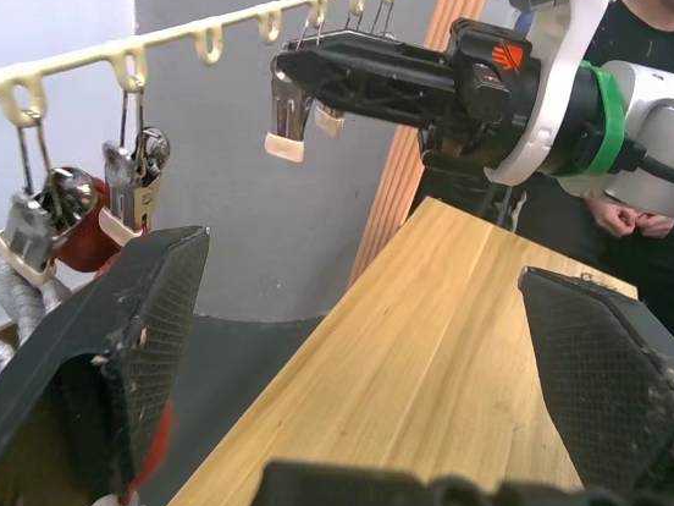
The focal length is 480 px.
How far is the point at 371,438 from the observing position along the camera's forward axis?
360mm

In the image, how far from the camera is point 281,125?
205 millimetres

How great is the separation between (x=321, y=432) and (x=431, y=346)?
0.464 feet

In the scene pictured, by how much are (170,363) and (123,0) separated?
0.99m

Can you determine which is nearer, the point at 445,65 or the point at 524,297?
the point at 524,297

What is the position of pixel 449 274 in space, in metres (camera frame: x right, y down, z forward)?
(0.128, 0.024, 0.541)

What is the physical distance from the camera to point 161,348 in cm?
7.5

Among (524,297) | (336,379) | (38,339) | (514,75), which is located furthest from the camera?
(336,379)

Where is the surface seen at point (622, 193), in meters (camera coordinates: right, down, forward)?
(0.130, -0.027, 0.215)

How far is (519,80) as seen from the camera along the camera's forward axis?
0.608 ft

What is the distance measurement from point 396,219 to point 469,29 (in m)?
0.41

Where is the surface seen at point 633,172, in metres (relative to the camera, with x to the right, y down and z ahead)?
(0.130, -0.035, 0.207)

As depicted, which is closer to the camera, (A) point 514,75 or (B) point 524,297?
(B) point 524,297

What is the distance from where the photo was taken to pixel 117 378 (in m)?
0.06

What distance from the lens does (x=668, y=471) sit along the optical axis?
0.07m

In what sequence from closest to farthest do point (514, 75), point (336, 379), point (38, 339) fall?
1. point (38, 339)
2. point (514, 75)
3. point (336, 379)

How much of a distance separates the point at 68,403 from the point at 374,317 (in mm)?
416

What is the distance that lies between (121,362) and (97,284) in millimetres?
16

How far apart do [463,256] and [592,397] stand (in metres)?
0.50

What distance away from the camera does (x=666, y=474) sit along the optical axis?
0.07m

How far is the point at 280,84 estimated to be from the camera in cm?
19.2

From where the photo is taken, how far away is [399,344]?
1.462 ft

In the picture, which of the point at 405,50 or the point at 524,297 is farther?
the point at 405,50
